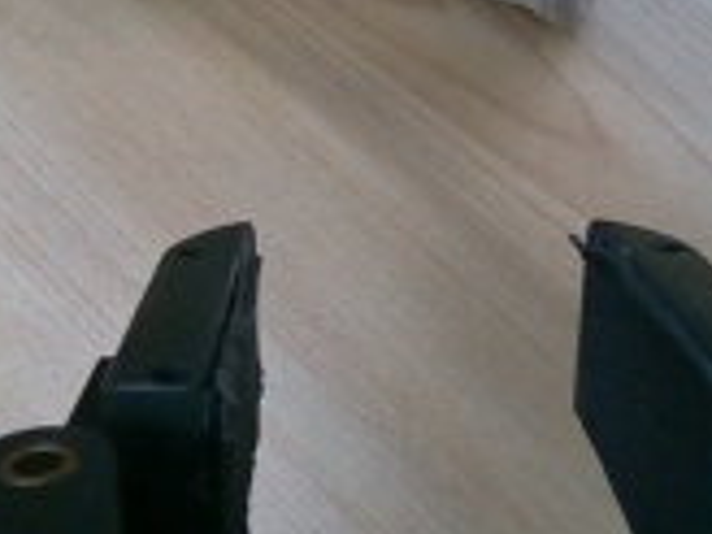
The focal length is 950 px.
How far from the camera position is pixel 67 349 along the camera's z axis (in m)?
0.182

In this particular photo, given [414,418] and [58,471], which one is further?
[414,418]

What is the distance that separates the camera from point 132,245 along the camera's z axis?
0.182 metres

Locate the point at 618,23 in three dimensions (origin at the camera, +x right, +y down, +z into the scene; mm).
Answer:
(49, -45, 174)

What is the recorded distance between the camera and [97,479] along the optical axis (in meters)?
0.068

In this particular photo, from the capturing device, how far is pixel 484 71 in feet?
0.578

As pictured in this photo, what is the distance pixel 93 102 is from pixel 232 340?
0.115m

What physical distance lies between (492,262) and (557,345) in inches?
0.74

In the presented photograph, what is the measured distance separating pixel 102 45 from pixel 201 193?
37 millimetres

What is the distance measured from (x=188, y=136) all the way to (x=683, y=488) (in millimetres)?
126

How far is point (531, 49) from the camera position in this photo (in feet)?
0.576

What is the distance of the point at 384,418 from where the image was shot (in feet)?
0.572

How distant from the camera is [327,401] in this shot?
0.176 metres

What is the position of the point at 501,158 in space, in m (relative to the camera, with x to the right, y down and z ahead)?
(0.027, -0.020, 0.175)

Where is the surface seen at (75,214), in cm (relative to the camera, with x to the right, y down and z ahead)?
(-5.5, -1.0, 18.4)

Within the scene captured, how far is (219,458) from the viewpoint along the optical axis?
0.245ft

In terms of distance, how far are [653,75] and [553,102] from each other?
1.9 cm

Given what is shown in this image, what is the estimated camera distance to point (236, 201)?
0.180 metres
